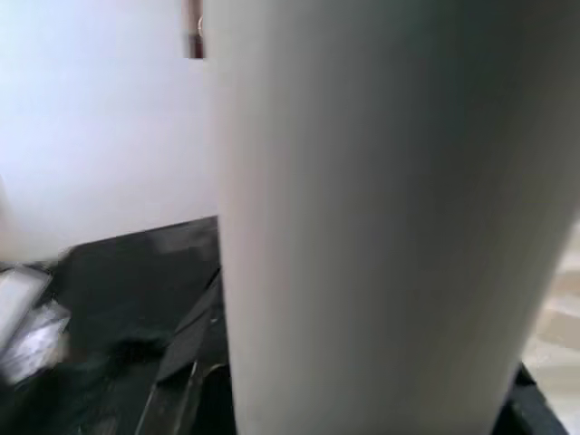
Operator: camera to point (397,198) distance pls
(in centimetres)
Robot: 5.2 centimeters
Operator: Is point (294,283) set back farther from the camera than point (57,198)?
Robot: no
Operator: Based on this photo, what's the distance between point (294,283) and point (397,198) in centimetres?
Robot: 2.2 centimeters
